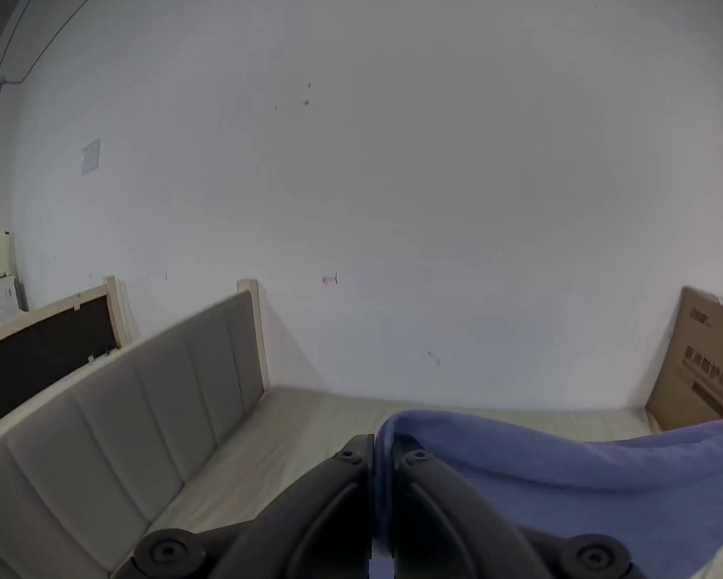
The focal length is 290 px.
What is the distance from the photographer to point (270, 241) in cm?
90.0

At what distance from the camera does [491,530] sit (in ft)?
0.151

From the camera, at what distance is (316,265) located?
2.915 feet

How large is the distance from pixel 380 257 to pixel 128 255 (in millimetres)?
1123

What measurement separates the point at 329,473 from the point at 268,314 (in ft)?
3.080

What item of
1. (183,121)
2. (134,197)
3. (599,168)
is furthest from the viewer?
(134,197)

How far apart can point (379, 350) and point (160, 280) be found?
0.924 m

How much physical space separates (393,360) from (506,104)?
0.846m

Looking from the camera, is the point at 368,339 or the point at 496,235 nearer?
the point at 496,235

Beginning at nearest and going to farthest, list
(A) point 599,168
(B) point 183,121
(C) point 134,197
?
(A) point 599,168, (B) point 183,121, (C) point 134,197

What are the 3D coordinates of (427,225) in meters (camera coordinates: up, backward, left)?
(0.179, -0.793, -0.181)

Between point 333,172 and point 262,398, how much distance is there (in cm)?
75.8

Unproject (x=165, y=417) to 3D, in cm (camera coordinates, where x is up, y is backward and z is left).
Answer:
(-27.0, -51.9, 43.9)

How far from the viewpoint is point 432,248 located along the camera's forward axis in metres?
0.804

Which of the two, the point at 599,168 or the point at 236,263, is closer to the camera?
the point at 599,168

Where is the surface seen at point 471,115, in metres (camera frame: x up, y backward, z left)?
(0.487, -0.690, -0.292)

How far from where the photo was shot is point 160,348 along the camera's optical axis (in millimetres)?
536

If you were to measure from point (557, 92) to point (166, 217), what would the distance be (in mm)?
1386

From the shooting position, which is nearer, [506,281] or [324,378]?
[506,281]

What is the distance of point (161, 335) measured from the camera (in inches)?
21.90

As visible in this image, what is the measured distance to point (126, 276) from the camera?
1.085 m

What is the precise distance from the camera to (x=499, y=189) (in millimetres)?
725

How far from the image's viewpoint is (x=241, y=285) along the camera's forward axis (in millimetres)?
923
